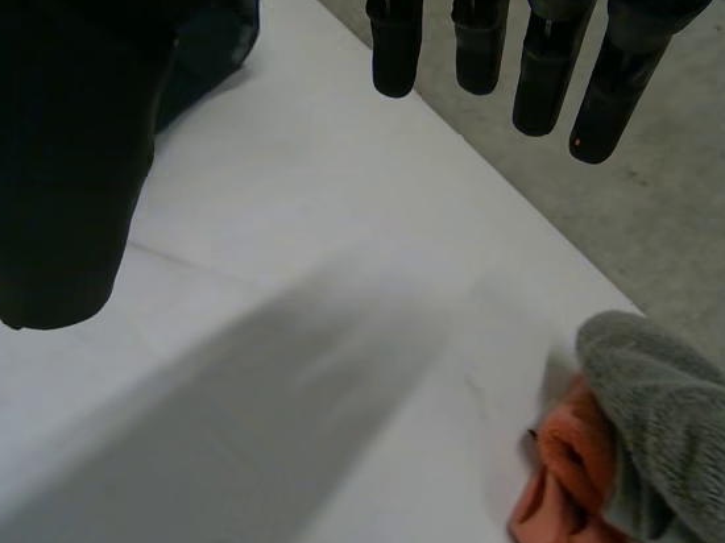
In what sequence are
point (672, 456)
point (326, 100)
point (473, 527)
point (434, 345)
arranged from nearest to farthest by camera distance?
point (672, 456) → point (473, 527) → point (434, 345) → point (326, 100)

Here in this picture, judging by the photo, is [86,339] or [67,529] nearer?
[67,529]

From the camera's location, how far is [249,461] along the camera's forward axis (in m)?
0.223

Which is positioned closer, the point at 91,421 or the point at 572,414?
the point at 91,421

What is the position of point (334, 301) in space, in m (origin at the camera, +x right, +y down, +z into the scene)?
(-0.017, 0.018, 0.320)

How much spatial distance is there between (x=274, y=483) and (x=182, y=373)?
0.207 ft

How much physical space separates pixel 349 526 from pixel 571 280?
1.400 feet

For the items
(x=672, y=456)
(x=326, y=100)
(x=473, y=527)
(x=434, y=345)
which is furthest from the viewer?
(x=326, y=100)

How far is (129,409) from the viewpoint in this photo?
209 mm

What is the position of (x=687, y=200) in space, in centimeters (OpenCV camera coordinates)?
(37.2, -8.1, 58.2)

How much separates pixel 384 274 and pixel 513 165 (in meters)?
0.374

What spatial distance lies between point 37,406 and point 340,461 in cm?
13.0

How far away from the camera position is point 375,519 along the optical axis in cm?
23.8

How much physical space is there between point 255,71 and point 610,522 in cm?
42.2

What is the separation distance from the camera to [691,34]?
0.530 metres

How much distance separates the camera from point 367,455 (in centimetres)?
25.9

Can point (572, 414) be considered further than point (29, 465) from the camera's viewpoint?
Yes

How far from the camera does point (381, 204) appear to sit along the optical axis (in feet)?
1.415

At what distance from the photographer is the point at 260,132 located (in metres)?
0.397

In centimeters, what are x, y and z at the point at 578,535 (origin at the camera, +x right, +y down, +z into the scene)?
(11.4, 14.0, 26.8)

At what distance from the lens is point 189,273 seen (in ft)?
0.889

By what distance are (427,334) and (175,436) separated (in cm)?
18.6

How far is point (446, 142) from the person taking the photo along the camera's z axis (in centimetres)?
62.8
